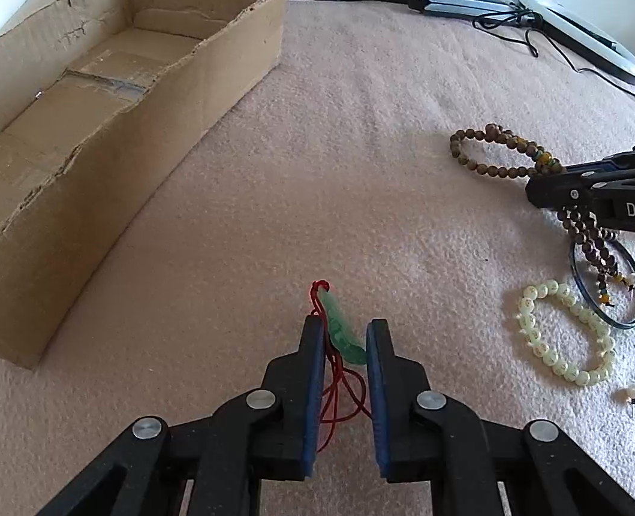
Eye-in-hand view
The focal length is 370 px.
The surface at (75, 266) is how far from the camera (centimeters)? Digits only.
13
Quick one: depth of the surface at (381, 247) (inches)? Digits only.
7
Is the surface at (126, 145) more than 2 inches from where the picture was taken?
Yes
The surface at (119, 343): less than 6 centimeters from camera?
No
